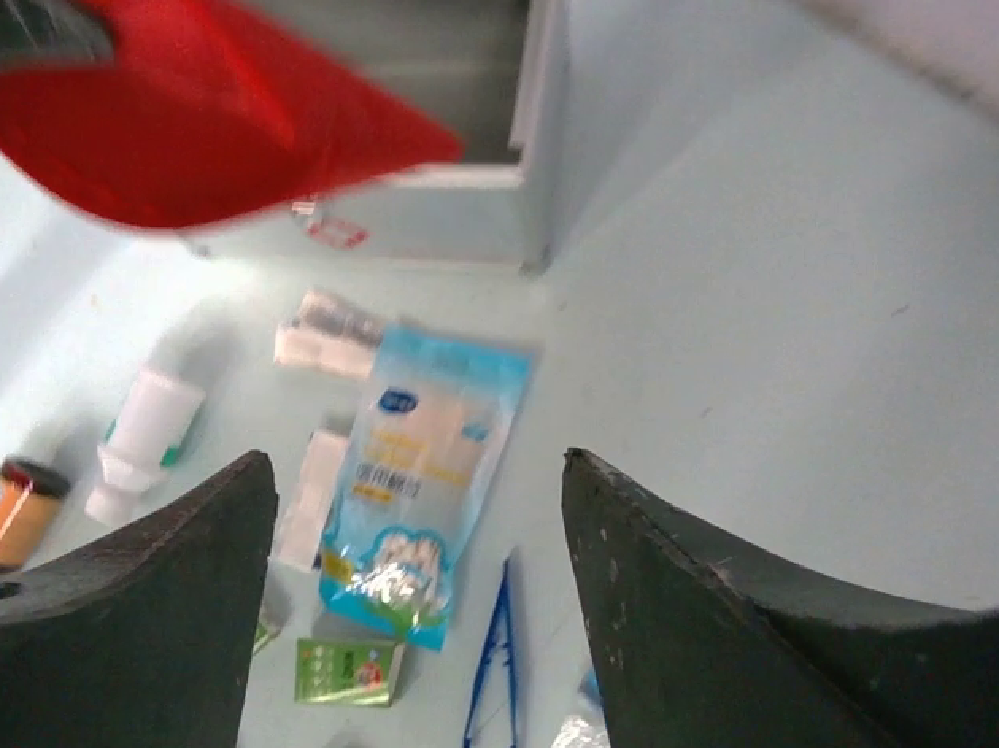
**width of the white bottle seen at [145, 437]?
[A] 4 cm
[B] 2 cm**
A

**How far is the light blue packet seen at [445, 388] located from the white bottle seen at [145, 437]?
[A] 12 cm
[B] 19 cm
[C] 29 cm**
B

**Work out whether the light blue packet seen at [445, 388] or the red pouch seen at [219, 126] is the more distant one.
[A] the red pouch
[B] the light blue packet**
B

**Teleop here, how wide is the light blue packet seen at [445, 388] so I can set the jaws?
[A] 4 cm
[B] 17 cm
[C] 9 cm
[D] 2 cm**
C

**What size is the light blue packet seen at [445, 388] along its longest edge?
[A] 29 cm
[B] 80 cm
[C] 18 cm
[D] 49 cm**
C

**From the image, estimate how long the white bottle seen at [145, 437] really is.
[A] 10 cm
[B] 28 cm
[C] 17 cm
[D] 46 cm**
A

